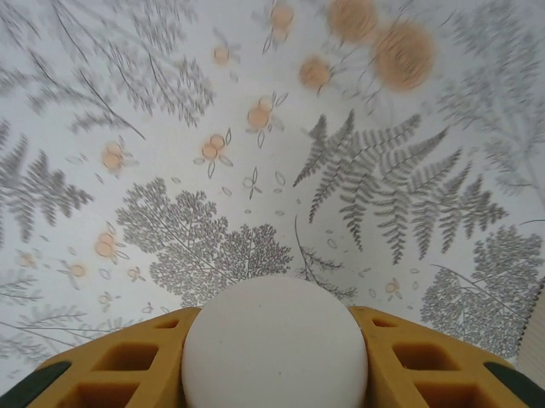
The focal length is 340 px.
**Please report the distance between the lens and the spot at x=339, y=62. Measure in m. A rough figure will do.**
Around 0.21 meters.

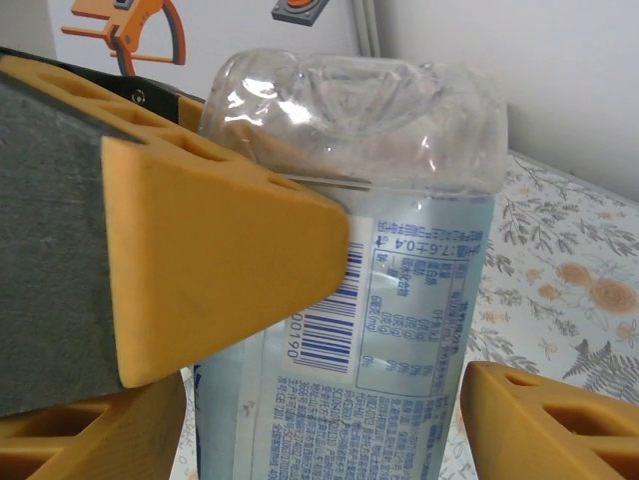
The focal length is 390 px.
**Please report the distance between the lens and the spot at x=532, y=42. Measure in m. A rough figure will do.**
Around 0.53 meters.

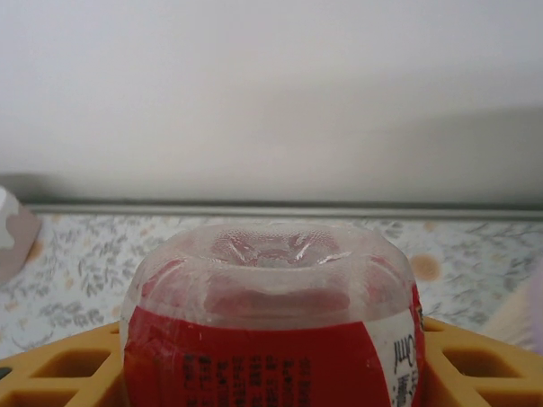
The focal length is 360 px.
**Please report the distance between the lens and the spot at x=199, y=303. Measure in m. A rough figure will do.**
Around 0.06 meters.

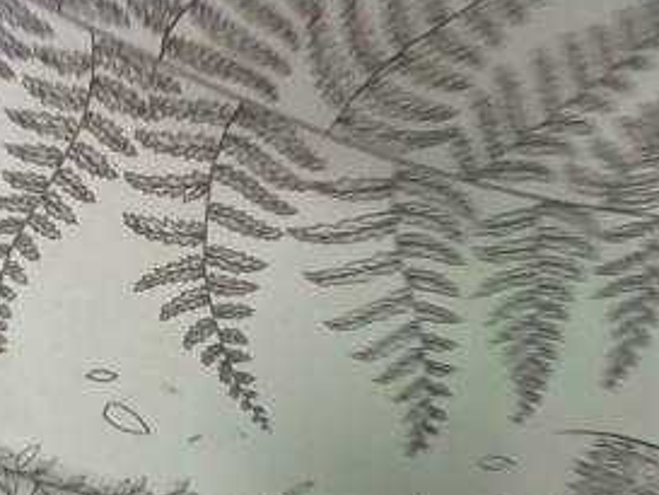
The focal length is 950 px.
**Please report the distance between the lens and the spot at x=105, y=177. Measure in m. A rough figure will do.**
Around 0.13 meters.

